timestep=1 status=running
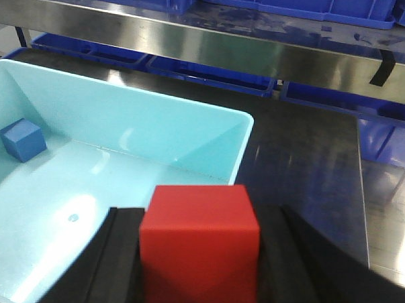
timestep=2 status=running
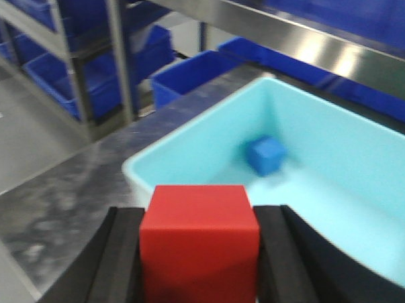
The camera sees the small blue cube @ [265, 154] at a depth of 41.8 cm.
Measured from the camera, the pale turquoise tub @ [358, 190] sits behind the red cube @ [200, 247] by 31.9 cm.
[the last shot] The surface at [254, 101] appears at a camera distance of 42.6 cm.
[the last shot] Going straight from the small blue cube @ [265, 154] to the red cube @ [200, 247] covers 33.6 cm.
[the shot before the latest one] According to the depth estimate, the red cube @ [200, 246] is 9.3 cm from the camera.
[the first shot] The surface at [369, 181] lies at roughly 113.0 cm from the camera.
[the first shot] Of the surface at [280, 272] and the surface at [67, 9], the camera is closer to the surface at [280, 272].
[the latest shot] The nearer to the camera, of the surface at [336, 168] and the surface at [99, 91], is the surface at [336, 168].
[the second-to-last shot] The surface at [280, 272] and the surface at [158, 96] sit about 30.7 cm from each other.
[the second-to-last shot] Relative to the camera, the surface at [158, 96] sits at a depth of 36.6 cm.
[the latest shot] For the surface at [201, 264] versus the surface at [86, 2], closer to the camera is the surface at [201, 264].
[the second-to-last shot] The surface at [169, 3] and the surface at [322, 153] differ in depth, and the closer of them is the surface at [322, 153].
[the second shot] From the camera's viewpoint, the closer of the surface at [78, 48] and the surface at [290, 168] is the surface at [290, 168].
